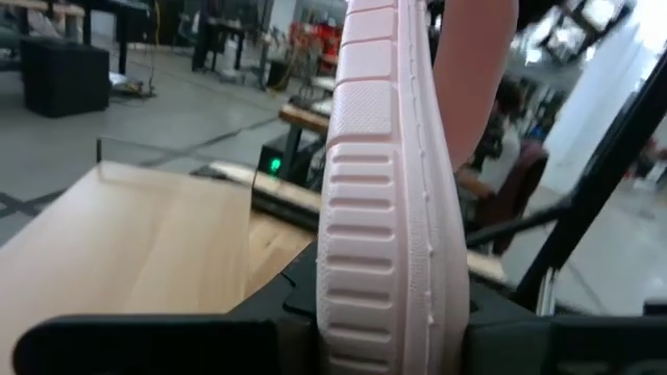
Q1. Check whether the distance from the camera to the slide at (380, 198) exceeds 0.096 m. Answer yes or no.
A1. no

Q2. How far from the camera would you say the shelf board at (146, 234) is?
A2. 0.339 m

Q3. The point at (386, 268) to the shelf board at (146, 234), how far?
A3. 0.344 m

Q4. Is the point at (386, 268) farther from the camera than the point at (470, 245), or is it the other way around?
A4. the point at (470, 245)

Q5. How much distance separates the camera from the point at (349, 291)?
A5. 0.061 m

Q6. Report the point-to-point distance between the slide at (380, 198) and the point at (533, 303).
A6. 0.713 m

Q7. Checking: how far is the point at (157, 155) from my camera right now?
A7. 2.769 m

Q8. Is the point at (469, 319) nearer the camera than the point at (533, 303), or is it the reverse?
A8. the point at (469, 319)

